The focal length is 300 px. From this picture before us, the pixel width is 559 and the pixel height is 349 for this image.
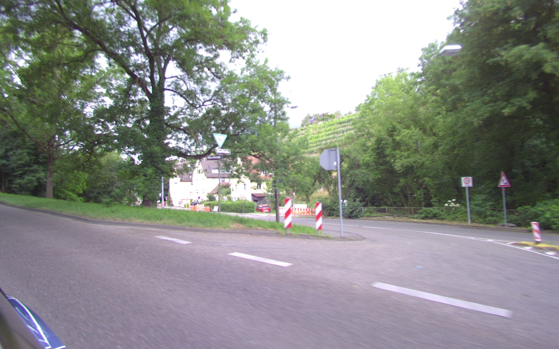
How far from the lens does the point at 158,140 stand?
14.9m

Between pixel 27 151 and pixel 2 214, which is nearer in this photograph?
pixel 2 214

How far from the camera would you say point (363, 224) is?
2280 cm

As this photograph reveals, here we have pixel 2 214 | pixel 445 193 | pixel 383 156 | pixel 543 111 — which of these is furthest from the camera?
pixel 383 156

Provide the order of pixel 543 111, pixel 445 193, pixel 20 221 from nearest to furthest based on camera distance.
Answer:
pixel 20 221, pixel 543 111, pixel 445 193

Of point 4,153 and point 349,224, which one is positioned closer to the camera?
point 349,224

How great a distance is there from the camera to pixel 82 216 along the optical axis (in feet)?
36.7

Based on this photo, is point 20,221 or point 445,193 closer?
point 20,221

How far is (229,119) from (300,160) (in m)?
5.00

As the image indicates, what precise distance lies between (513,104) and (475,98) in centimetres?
199

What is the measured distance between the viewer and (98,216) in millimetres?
10676

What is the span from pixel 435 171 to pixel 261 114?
1535cm

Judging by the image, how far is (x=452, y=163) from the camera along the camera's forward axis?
2275 centimetres

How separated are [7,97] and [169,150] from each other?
15696 mm

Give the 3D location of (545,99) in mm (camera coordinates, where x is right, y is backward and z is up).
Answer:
(12458, -14338, 3425)

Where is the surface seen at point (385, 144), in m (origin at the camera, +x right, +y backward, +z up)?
(9.42, -26.85, 2.62)

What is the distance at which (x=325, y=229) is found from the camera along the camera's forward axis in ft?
67.5

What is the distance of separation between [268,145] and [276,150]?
1320 mm

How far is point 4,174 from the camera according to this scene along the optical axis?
3089cm

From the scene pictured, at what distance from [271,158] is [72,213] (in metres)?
8.55

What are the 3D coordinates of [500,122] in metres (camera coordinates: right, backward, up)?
(13.52, -18.73, 3.07)

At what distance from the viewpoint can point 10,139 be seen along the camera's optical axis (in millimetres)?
30522

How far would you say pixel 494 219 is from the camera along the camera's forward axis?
17446 mm
